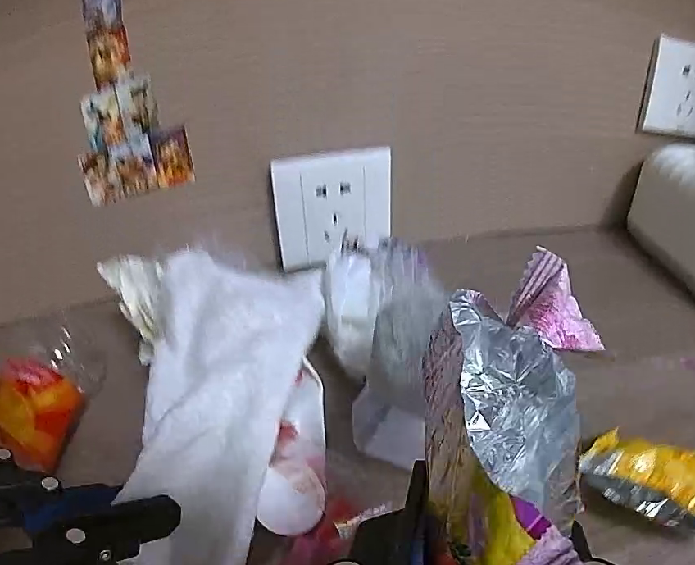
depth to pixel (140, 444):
256mm
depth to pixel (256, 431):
177mm
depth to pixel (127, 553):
146mm
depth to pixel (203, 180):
343mm
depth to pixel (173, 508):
166mm
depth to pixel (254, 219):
366mm
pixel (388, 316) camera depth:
217mm
